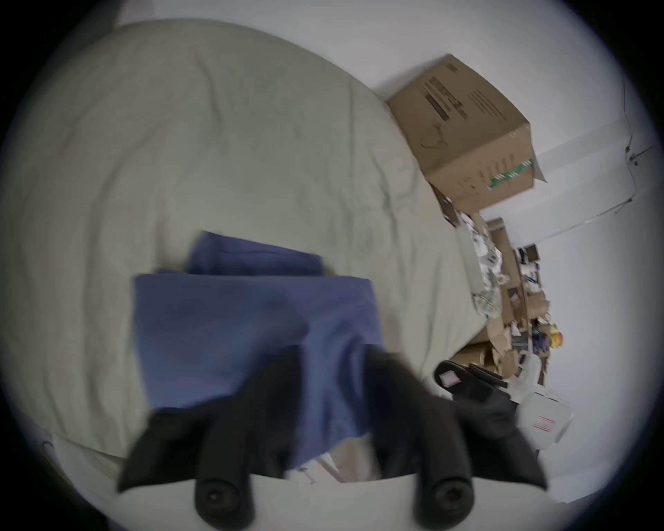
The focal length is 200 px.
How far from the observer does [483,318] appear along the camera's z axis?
69.7 cm

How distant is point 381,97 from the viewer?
30.76 inches

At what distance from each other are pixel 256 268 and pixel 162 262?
88mm

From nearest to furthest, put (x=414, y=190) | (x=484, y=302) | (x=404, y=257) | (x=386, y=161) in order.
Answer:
1. (x=404, y=257)
2. (x=386, y=161)
3. (x=414, y=190)
4. (x=484, y=302)

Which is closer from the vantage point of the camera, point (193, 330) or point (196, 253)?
point (193, 330)

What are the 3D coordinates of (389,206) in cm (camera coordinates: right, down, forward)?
(11.7, -12.1, 37.8)

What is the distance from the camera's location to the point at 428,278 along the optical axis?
40.2 cm

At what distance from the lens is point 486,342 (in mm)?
929

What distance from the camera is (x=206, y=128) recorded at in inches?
6.96

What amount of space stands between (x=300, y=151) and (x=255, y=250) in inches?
7.21

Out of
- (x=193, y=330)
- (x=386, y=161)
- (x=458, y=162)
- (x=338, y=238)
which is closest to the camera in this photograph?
(x=193, y=330)

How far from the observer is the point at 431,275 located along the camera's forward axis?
0.42 m

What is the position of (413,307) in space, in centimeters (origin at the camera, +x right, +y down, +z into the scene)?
(14.6, 7.3, 33.2)

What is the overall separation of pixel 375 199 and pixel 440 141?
55.9 centimetres

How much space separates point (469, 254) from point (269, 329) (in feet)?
2.59

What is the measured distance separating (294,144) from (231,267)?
0.715 ft

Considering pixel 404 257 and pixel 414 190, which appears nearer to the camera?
pixel 404 257

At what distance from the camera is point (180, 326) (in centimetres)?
10.5

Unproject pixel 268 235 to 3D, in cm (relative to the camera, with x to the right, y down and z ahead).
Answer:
(-6.8, -3.2, 20.0)

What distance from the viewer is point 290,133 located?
0.26 m

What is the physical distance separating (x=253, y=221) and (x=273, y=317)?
0.346ft

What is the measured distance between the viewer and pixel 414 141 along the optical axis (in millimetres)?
689
